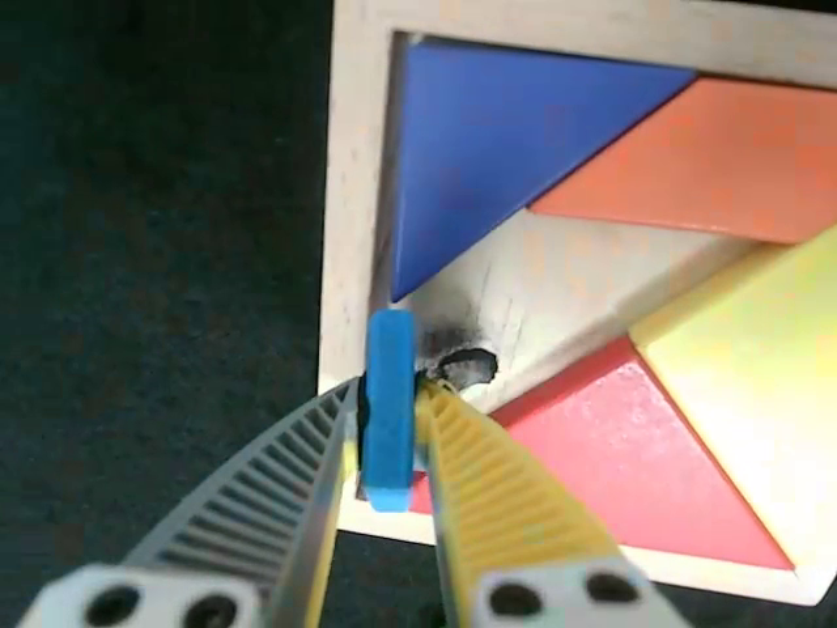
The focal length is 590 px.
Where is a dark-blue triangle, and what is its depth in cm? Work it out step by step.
Pixel: (498, 121)
Edge pixels: (435, 41), (545, 189)
Apparent size = √((545 - 435)² + (189 - 41)²) = 184 px
Actual size ≈ 3.2 cm
Distance = focal length × actual size / apparent size = 590 × 3.2 / 184 = 10.3 cm
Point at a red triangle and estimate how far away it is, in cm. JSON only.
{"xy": [603, 424], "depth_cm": 12.5}
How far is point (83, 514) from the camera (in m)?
0.164
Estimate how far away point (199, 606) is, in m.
0.070
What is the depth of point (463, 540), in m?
0.085
